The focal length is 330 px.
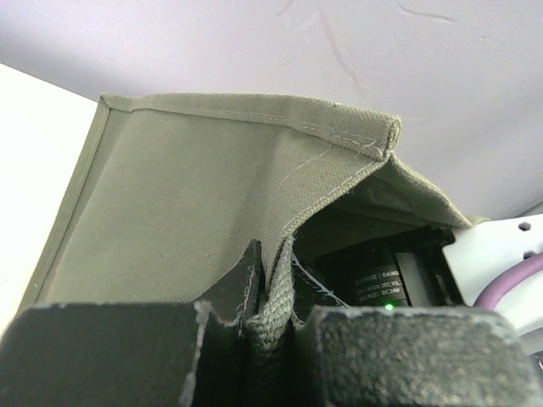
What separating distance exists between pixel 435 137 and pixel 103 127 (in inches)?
17.76

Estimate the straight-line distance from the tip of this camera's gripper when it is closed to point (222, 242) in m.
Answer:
0.03

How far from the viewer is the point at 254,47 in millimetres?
438

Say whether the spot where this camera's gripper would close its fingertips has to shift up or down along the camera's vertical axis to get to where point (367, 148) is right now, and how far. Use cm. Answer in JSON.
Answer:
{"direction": "up", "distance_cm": 3.6}

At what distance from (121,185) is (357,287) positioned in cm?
17.2

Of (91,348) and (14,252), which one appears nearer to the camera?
(91,348)

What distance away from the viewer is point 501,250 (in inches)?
6.53

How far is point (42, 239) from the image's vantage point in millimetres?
368

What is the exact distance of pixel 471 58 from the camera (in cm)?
40.9

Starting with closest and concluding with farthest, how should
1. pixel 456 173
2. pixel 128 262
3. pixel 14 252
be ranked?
pixel 128 262 < pixel 14 252 < pixel 456 173

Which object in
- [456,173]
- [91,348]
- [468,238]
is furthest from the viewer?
[456,173]

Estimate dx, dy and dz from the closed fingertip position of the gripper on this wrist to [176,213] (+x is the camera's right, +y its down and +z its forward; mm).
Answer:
(-54, -14, 39)

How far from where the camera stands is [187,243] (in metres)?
0.17

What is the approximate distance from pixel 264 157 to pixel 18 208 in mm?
369

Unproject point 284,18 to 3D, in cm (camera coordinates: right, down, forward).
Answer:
(1.6, -23.1, 40.4)

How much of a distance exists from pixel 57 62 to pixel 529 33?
25.12 inches

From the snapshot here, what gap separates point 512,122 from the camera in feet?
1.53

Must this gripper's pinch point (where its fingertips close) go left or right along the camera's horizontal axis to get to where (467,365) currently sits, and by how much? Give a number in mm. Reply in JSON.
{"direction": "right", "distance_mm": 18}

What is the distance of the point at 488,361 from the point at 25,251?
434 millimetres

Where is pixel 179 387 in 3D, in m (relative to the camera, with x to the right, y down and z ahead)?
(-0.008, 0.016, 0.030)

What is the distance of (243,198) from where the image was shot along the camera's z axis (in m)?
0.16

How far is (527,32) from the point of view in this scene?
1.247 feet

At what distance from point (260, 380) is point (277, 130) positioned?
10.4 centimetres

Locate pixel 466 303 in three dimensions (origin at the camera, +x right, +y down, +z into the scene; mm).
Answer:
(96, 48, 163)

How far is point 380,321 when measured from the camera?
0.109 ft

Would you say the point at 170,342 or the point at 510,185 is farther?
the point at 510,185
